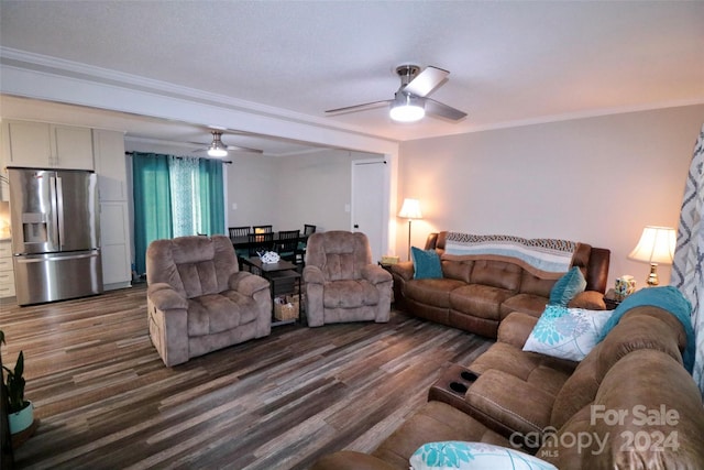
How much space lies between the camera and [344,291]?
149 inches

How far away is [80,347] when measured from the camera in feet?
10.4

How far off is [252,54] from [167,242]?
212cm

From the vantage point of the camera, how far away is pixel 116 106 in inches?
108

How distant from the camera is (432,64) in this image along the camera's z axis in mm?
2359

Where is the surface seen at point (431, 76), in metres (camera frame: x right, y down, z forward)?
(0.51, -1.01, 2.06)

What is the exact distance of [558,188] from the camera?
12.5 feet

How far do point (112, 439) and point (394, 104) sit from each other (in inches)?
113

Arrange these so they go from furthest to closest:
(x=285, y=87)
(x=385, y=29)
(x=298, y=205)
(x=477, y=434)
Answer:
(x=298, y=205)
(x=285, y=87)
(x=385, y=29)
(x=477, y=434)

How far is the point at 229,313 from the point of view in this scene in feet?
10.1

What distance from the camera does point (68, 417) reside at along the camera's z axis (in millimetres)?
2193

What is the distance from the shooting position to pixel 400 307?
13.9 ft

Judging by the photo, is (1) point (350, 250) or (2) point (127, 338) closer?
(2) point (127, 338)

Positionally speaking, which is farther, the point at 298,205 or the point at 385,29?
the point at 298,205

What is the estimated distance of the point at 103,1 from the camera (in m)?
1.66

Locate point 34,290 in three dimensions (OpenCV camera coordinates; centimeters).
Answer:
(-411, 71, 420)

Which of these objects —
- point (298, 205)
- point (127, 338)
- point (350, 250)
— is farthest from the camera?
point (298, 205)

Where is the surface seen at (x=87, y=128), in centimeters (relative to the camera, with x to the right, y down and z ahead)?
(-375, -151, 459)

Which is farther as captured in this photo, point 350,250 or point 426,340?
point 350,250

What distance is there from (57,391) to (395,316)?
3.27 metres

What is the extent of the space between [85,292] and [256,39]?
4519mm

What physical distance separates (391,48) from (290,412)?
256cm

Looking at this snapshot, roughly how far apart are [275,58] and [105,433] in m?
2.72
